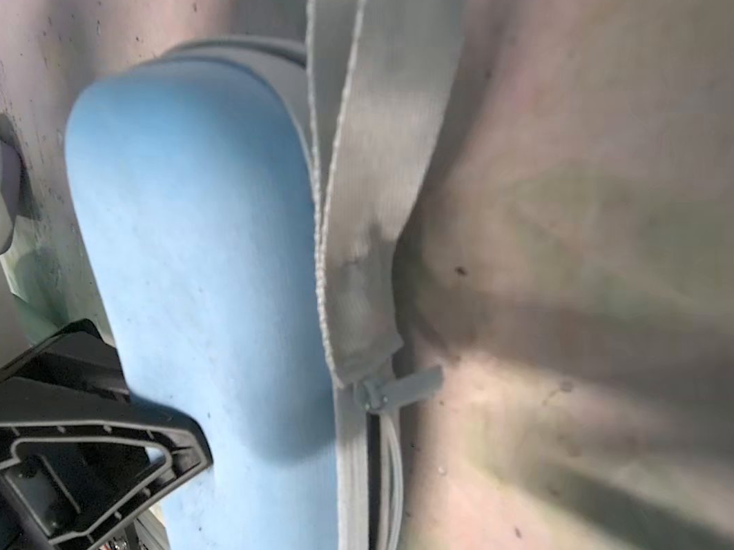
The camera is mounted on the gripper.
point (202, 221) to the grey zip slider located at (371, 391) straight line ... 4.8 centimeters
farthest of point (90, 417) and point (632, 119) ... Point (90, 417)
Euclidean point (90, 417)–point (149, 274) ... 5.6 centimeters
